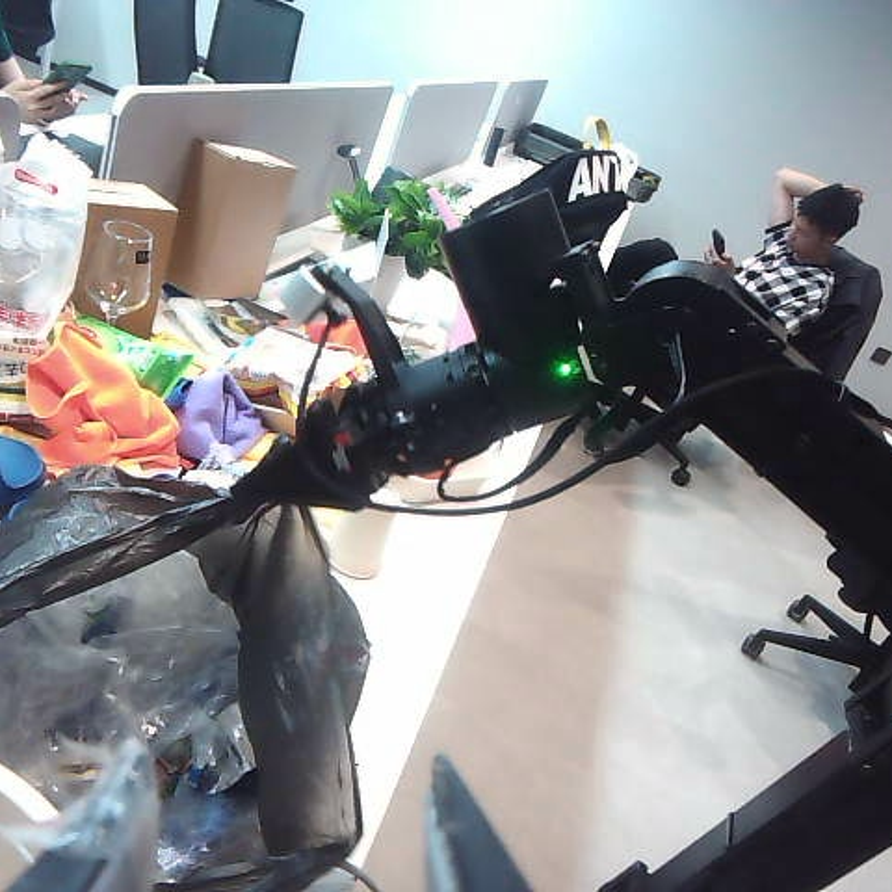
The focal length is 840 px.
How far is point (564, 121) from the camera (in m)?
4.451
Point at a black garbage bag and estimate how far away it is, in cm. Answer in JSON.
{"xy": [166, 642], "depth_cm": 57.3}
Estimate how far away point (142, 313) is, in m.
1.137
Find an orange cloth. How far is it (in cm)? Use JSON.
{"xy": [84, 394], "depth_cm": 94.4}
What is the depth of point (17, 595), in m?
0.452
